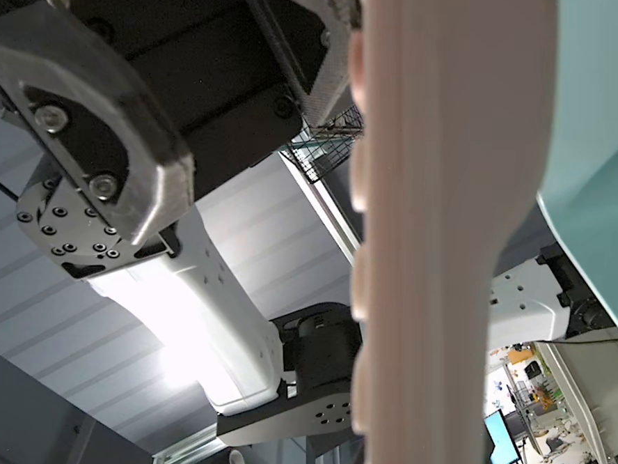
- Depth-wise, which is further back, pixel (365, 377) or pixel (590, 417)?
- pixel (590, 417)
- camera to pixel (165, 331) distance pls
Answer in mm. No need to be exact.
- 355 mm
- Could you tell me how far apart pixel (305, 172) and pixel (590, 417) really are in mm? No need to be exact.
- 568 mm
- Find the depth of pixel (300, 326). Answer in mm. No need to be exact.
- 468 mm
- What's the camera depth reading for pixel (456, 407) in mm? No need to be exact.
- 60 mm
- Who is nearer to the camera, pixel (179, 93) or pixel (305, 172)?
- pixel (179, 93)
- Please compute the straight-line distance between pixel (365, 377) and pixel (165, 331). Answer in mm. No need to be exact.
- 309 mm
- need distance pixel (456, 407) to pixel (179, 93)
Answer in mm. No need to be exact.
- 142 mm
